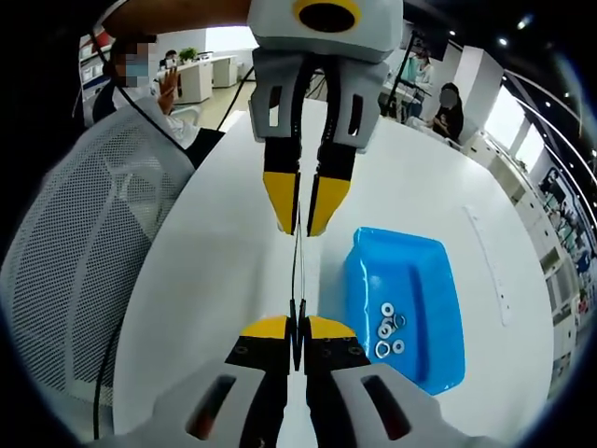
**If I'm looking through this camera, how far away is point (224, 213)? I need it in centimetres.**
24.1 cm

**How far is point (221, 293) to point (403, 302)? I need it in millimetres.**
200 mm

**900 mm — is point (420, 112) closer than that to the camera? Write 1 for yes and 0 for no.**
0

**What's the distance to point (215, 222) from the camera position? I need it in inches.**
9.0 in

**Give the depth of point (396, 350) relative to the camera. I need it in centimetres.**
15.9 cm

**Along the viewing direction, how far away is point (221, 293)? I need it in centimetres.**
17.9 cm

